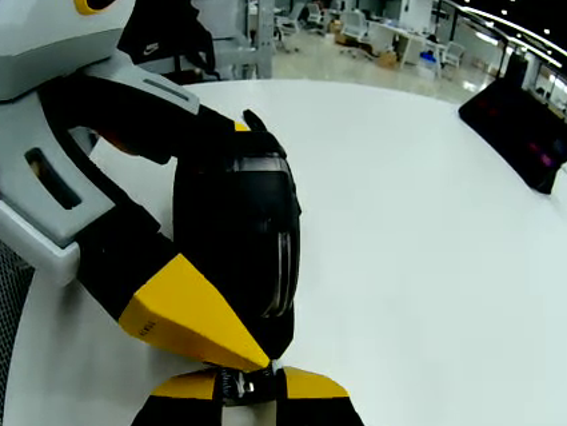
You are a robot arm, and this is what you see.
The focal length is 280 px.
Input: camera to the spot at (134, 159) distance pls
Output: It's 25.1 centimetres away.
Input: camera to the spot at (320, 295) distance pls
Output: It's 16.3 centimetres away.
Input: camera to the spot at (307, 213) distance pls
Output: It's 21.3 centimetres away.
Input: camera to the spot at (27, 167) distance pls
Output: It's 6.3 centimetres away.
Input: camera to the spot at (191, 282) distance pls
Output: It's 8.6 centimetres away.
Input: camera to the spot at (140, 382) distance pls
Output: It's 11.2 centimetres away.
